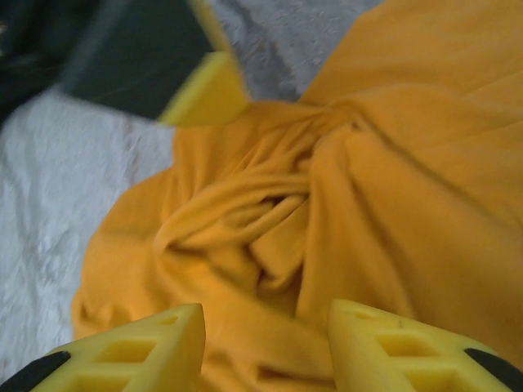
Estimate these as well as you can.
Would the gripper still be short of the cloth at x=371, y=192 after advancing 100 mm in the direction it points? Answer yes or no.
no
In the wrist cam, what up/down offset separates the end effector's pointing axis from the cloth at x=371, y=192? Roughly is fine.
10 mm up
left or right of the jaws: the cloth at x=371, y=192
right
